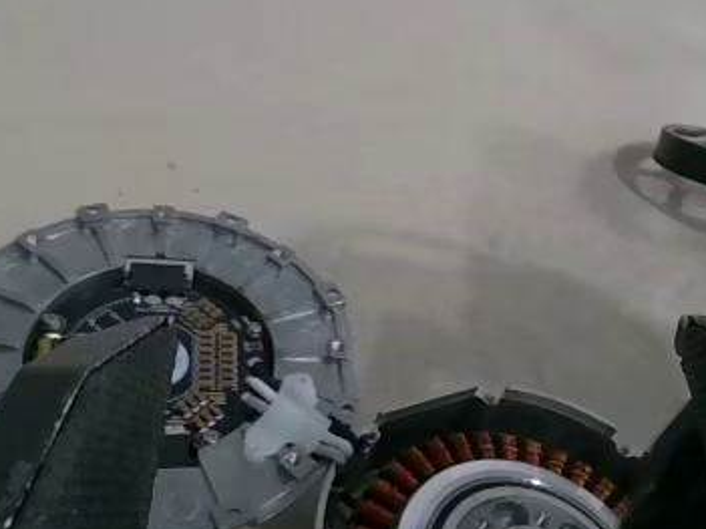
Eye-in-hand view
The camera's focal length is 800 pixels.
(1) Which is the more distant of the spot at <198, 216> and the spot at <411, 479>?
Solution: Between the spot at <198, 216> and the spot at <411, 479>, the object deeper in the scene is the spot at <198, 216>.
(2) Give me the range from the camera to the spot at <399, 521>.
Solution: The camera is separated from the spot at <399, 521> by 12.2 cm.
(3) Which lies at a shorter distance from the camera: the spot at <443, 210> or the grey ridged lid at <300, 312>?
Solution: Comparing the spot at <443, 210> and the grey ridged lid at <300, 312>, the smaller distance from the camera belongs to the grey ridged lid at <300, 312>.
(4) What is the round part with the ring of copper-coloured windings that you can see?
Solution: It looks like the stator of an electric motor, with copper coils set around its centre.
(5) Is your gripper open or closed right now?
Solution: Open, with fingers wide apart.
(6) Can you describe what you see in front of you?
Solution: Two round motor parts lie close together on a pale, plain surface: a grey metal housing with a circuit board inside, and a dark part with a ring of copper coils. A black curved object is partly in view at the right edge. Your dark gripper fingers reach in from the lower left and right.
